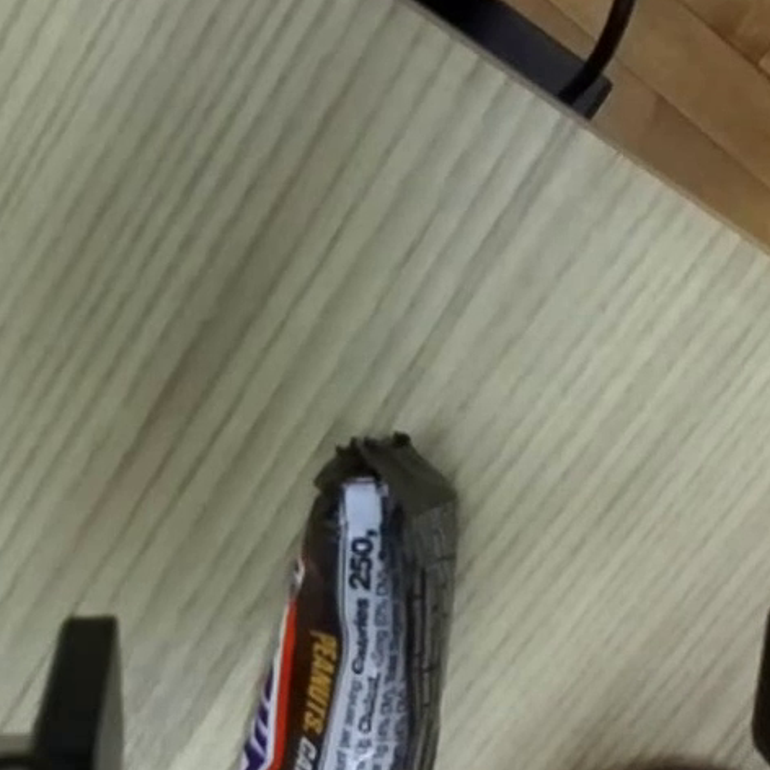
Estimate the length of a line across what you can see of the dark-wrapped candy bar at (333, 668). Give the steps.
Real size: about 3.1 cm
Endpoints: (274, 652), (441, 697)
Size in pixels = sqrt((441 - 274)^2 + (697 - 652)^2) = 173 px
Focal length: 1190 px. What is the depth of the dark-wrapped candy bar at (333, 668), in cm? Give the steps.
Depth = focal length * real size / size in pixels = 1190 * 3.1 / 173 = 21.3 cm
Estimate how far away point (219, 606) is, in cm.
23.0
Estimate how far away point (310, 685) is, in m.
0.21
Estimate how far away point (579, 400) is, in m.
0.22
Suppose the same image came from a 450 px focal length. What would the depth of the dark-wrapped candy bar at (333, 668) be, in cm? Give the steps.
Depth = focal length * real size / size in pixels = 450 * 3.1 / 173 = 8.1 cm
